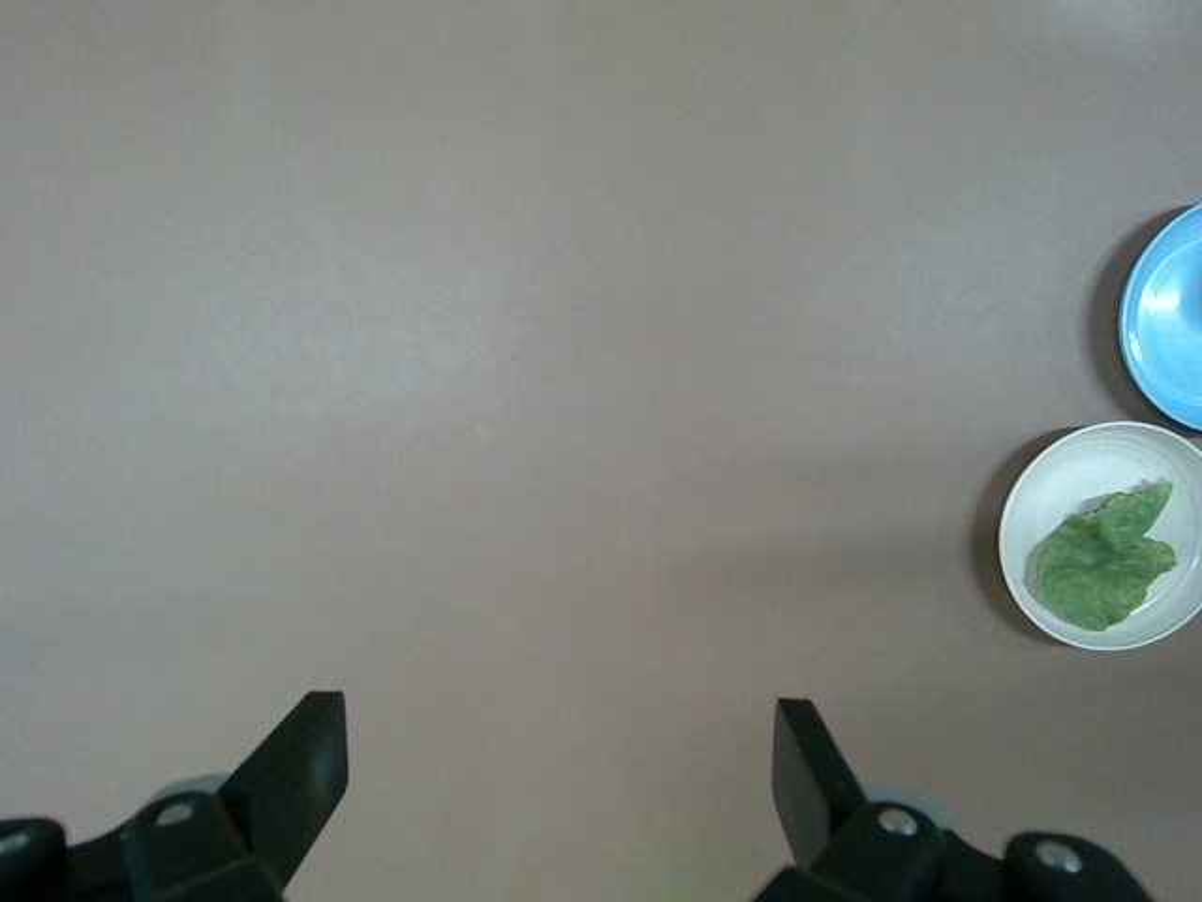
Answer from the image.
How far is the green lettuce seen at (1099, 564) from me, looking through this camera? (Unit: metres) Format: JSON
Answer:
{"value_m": 0.630}
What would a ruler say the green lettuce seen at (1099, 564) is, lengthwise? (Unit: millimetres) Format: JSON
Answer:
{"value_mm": 138}
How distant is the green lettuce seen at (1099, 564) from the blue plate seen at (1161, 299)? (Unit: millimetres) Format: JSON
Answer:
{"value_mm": 232}
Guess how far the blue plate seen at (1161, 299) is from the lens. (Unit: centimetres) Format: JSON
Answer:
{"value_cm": 61.2}
